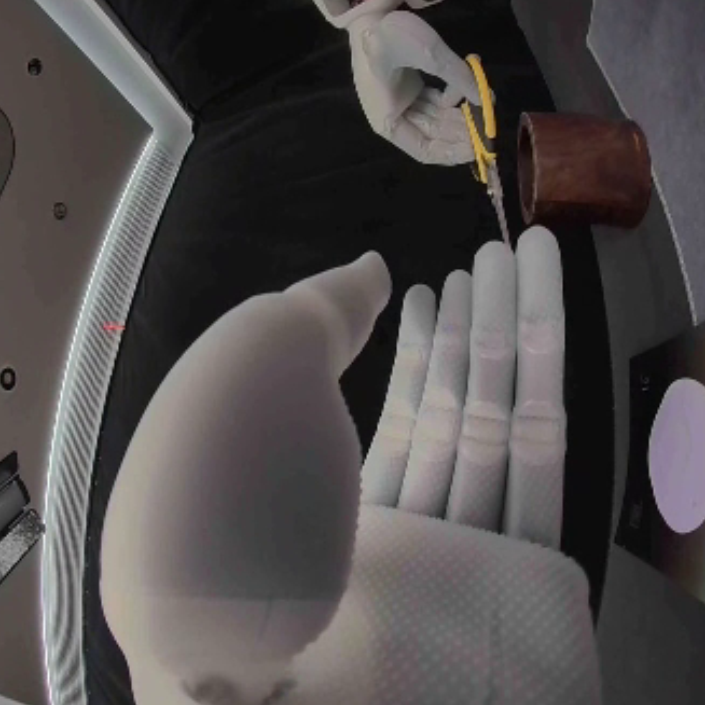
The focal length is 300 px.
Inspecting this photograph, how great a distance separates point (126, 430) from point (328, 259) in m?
0.99

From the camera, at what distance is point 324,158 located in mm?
918

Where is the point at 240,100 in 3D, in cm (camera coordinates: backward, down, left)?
(-122.9, -105.0, 56.4)

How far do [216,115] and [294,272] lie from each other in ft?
3.73

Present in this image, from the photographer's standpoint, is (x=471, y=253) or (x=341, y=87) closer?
(x=471, y=253)

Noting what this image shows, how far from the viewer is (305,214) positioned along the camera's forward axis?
880 millimetres

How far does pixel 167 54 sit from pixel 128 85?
0.732 ft

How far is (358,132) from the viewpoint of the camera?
2.939ft

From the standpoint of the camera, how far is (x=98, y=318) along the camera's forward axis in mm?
1006

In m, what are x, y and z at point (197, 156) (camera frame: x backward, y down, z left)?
(-1.287, -0.843, 0.814)

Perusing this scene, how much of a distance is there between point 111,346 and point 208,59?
1.20 m

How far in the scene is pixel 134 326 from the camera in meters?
1.11

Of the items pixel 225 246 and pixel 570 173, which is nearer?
pixel 570 173

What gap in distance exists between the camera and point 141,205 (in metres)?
1.15

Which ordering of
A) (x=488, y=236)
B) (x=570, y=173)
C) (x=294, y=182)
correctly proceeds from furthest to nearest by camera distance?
(x=294, y=182), (x=488, y=236), (x=570, y=173)

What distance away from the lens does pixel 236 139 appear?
1.18 meters

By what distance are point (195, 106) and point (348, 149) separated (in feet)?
3.58

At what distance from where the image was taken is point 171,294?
3.454 feet

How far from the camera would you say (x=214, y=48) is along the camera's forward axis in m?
0.99

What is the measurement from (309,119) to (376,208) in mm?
516

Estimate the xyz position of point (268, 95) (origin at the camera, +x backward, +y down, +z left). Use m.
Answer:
(-1.175, -1.000, 0.394)

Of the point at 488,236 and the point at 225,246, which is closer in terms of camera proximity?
the point at 488,236

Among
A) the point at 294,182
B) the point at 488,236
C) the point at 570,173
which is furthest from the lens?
the point at 294,182
